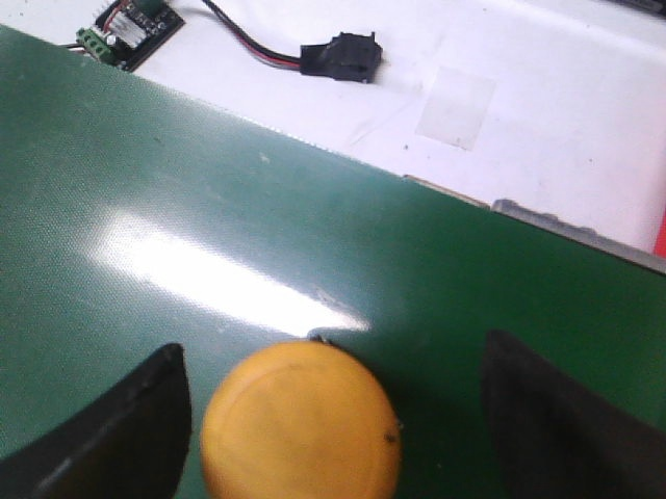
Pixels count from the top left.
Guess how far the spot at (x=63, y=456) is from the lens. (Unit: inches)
2.8 in

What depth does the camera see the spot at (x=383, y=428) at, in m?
0.118 m

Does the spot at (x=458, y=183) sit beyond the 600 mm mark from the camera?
no

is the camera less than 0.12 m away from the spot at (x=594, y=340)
no

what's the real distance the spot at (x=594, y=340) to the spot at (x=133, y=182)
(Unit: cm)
16.7 cm

